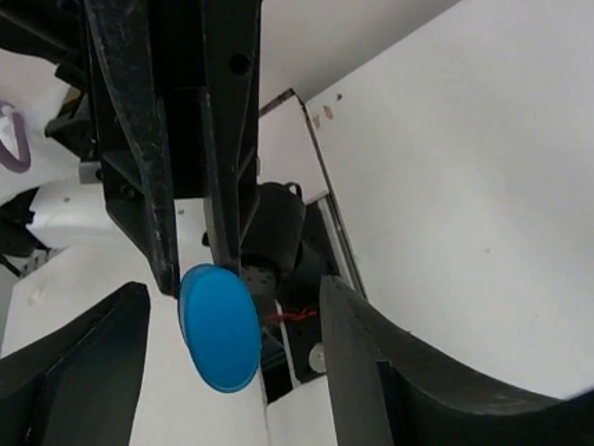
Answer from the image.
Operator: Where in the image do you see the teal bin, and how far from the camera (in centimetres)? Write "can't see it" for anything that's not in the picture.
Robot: can't see it
